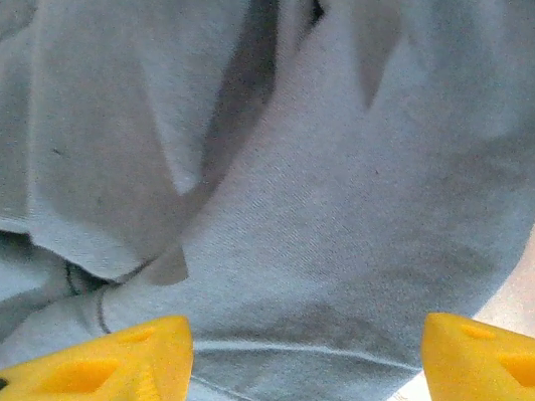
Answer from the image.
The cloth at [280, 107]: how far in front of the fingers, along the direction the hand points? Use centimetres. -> Roughly 4.7 centimetres
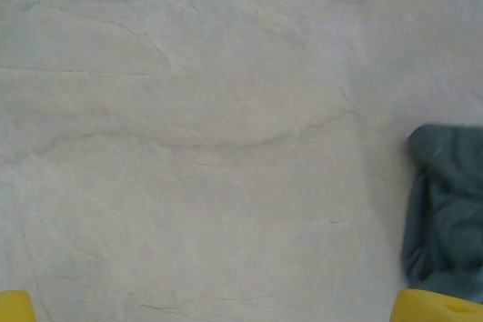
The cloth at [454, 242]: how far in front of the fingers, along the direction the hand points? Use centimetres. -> Roughly 15.2 centimetres
